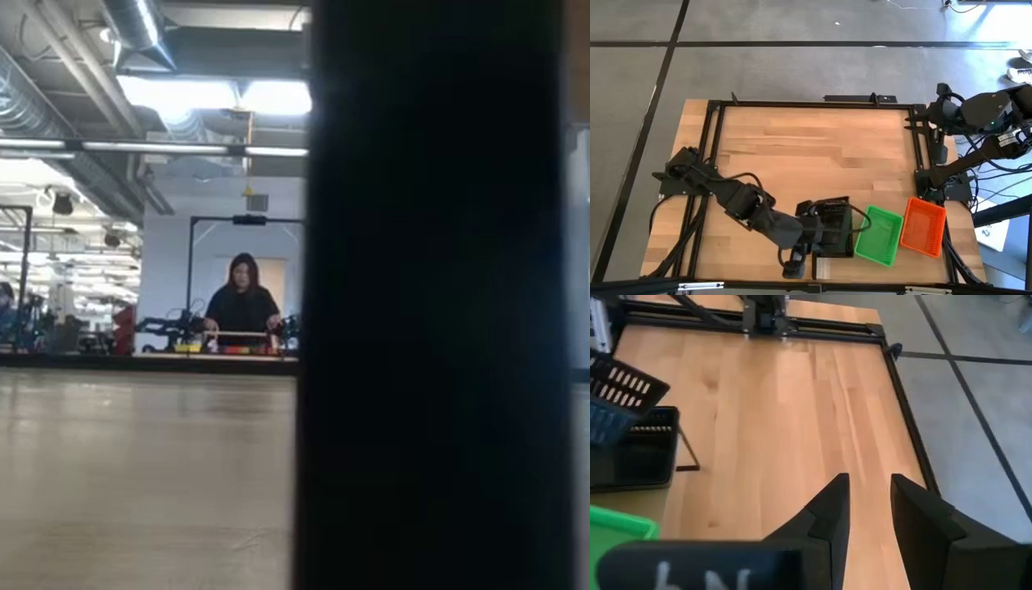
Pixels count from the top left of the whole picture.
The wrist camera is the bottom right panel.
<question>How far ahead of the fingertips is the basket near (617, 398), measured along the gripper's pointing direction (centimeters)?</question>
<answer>22.1</answer>
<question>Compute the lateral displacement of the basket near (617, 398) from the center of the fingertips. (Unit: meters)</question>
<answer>left: 0.287</answer>
